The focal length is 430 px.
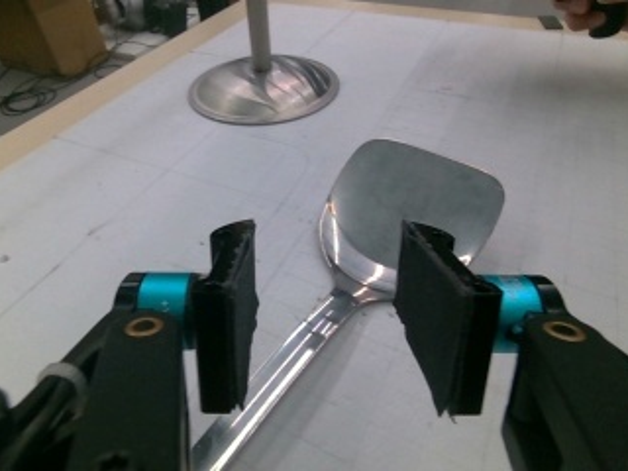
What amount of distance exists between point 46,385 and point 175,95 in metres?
0.408

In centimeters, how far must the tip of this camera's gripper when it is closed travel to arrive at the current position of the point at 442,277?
3.9

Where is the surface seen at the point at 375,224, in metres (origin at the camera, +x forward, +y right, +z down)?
(0.249, 0.035, -0.006)

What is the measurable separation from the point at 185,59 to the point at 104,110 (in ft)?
0.427

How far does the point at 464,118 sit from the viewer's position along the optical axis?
14.76 inches

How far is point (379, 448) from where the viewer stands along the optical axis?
180 millimetres

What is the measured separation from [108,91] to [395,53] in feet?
1.027

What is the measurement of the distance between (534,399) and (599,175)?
0.307 m

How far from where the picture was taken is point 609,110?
38.2 centimetres

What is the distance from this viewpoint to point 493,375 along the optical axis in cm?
20.4

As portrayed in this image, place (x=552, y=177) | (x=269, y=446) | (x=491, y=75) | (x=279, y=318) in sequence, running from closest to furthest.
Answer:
(x=269, y=446), (x=279, y=318), (x=552, y=177), (x=491, y=75)

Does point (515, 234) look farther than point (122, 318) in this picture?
Yes

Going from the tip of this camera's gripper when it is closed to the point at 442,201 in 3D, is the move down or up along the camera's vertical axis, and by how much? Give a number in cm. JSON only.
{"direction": "up", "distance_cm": 2.7}

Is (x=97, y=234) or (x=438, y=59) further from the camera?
(x=438, y=59)

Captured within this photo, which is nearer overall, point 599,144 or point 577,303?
point 577,303

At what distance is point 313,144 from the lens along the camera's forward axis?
35.0 cm

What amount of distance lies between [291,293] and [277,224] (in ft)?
0.191

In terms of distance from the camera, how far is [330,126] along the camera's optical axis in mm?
370

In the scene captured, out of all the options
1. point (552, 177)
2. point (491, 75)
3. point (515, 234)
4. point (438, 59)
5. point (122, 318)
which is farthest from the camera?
point (438, 59)

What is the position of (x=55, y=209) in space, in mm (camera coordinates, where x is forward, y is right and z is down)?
(292, -185, -19)

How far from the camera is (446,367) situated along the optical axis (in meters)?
0.079

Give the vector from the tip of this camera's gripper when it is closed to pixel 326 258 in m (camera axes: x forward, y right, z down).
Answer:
(0.144, 0.005, 0.006)

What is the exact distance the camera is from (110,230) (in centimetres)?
27.6

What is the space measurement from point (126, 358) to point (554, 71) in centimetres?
49.8

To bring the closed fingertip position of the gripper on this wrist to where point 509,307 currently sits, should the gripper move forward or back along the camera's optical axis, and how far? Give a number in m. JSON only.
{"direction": "back", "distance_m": 0.035}

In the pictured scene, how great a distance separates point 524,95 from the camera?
404 millimetres

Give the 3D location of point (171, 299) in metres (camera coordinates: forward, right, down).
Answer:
(0.078, -0.027, 0.012)
